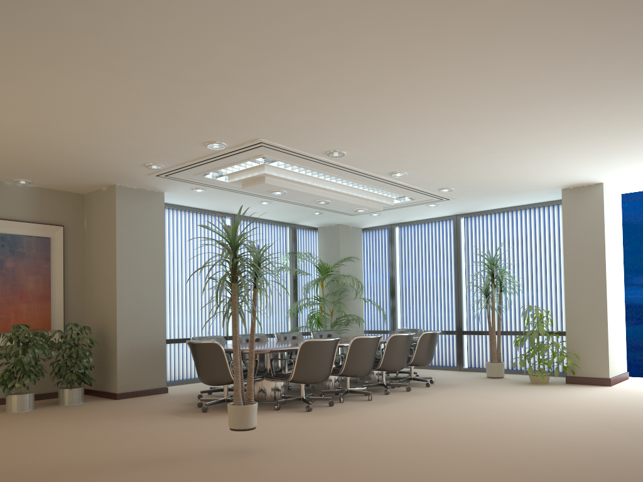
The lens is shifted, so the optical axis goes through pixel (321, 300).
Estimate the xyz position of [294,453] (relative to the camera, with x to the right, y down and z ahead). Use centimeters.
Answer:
(-22, 126, 455)

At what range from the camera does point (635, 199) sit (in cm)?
3149

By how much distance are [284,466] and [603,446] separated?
2.65 m

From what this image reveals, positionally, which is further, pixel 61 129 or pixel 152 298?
pixel 152 298

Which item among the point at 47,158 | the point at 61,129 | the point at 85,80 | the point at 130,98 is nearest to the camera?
the point at 85,80

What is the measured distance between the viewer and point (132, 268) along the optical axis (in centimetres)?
799

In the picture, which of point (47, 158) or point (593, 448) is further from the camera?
point (47, 158)

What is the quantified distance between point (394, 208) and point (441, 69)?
5636 millimetres

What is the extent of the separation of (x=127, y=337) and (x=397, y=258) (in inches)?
237

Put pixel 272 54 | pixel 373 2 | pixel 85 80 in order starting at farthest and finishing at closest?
pixel 85 80 > pixel 272 54 > pixel 373 2

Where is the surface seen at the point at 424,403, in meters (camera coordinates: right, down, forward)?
(1.30, 1.30, 6.98)

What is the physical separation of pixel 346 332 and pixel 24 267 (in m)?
6.25

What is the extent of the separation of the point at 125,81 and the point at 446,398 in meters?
5.28

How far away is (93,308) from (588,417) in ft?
22.1

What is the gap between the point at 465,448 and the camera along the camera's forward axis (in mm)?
4618

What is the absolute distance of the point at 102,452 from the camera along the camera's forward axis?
469 centimetres

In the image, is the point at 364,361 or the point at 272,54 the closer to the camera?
the point at 272,54

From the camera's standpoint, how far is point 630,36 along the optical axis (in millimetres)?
3870

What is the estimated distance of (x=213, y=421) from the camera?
6.01 m

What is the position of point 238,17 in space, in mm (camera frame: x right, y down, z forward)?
(-531, -1802, 3536)

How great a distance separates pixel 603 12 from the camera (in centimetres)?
355

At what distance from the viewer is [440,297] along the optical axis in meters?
11.2

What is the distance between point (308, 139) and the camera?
19.6 feet
